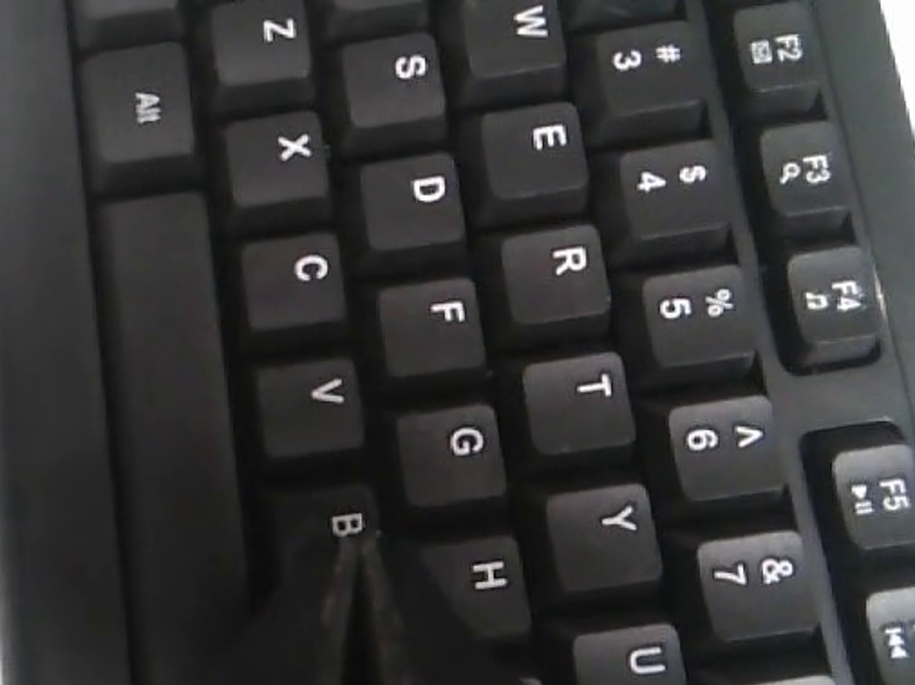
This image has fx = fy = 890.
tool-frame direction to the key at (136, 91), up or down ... Up
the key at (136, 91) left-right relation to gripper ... Left
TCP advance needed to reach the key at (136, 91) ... 41mm
